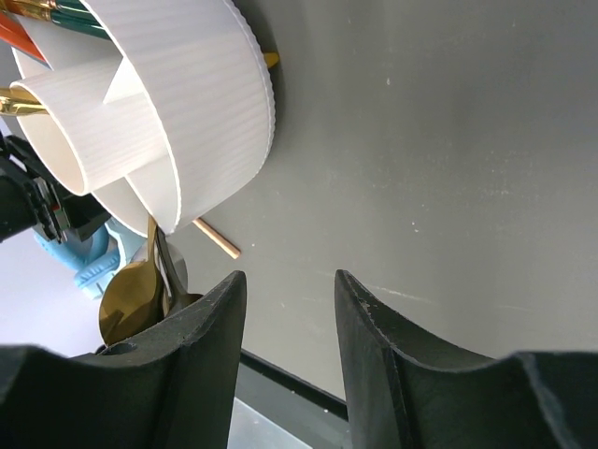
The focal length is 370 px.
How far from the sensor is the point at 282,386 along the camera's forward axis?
1.586ft

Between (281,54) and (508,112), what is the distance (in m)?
0.13

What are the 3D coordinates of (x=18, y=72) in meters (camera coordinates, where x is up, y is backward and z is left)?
(0.211, -0.494, 0.383)

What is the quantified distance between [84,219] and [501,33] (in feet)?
1.33

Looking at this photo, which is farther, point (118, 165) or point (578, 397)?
point (118, 165)

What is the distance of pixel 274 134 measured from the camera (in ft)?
0.83

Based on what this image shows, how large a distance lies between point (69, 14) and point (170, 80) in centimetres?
7.6

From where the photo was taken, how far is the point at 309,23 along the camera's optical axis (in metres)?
0.20

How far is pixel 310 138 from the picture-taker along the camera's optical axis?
23.7 centimetres

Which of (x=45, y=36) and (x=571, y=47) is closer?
(x=571, y=47)

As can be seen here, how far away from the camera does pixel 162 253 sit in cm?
20.5

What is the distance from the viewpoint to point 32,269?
778mm

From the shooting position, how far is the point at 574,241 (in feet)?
0.56

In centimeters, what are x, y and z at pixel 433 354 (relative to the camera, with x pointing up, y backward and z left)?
(-2.4, -6.9, -2.5)

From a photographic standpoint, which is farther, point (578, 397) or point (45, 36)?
point (45, 36)

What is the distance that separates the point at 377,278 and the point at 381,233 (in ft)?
0.13

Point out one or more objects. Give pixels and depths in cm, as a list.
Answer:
- round white divided container [187, 103]: 16.7 cm

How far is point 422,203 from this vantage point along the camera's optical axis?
0.21 metres
